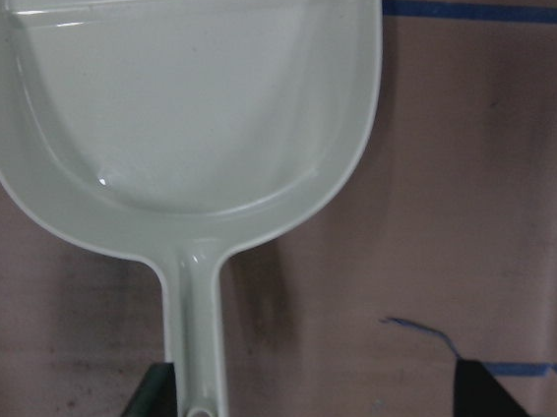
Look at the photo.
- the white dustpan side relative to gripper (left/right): Left
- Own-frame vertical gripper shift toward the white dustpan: Up
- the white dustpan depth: 29.4 centimetres
